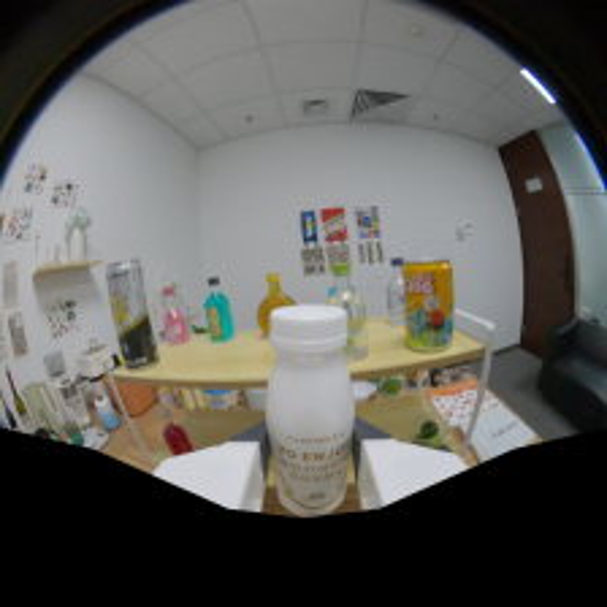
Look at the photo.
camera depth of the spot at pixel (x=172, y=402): 73.2 centimeters
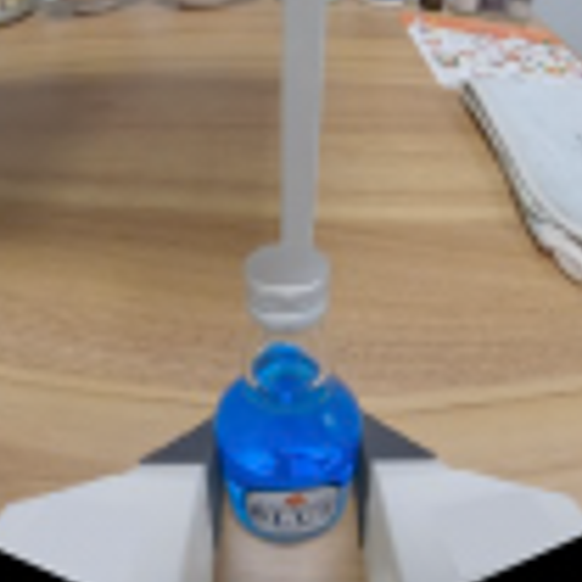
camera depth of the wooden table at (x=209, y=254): 24.1 centimeters
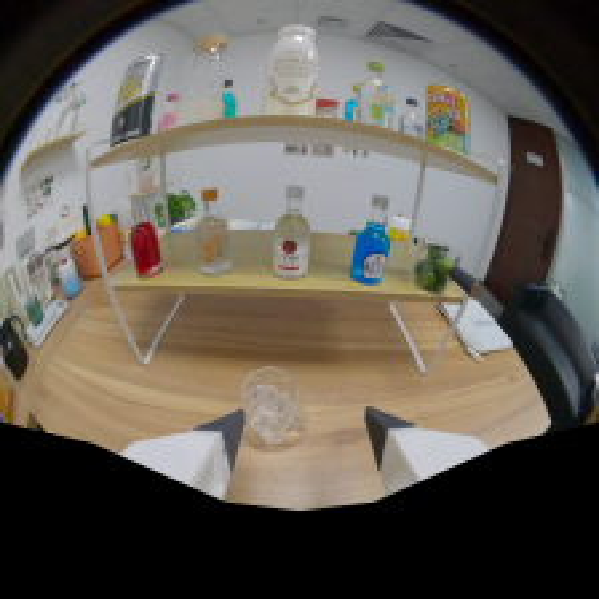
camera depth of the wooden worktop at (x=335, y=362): 36.7 centimeters
